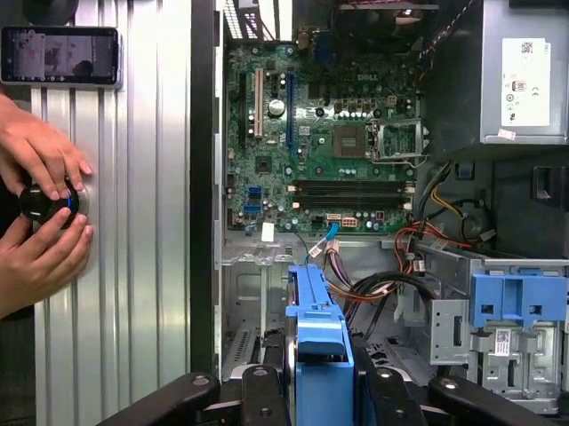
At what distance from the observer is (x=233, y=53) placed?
453 millimetres

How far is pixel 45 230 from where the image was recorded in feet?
1.422

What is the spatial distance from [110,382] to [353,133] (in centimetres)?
47.9

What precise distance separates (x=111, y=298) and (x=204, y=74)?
1.135 ft

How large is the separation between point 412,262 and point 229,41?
0.363 meters

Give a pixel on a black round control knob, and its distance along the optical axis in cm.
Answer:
(43, 201), 43.6 cm

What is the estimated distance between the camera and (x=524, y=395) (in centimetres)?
32.1

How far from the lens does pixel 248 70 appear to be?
0.454 metres

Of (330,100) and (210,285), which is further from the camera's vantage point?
(330,100)

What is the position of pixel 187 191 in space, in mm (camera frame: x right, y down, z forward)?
(-132, -36, 479)

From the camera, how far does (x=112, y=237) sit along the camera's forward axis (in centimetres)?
48.4

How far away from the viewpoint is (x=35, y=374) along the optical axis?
0.492m

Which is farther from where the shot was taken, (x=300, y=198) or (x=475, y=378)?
(x=300, y=198)

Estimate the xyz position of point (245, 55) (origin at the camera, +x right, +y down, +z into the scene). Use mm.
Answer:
(-50, -210, 454)

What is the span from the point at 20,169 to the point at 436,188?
52.7 cm

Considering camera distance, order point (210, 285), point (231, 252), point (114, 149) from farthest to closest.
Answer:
1. point (114, 149)
2. point (231, 252)
3. point (210, 285)

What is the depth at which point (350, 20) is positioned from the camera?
0.334 m

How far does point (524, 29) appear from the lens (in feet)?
1.019
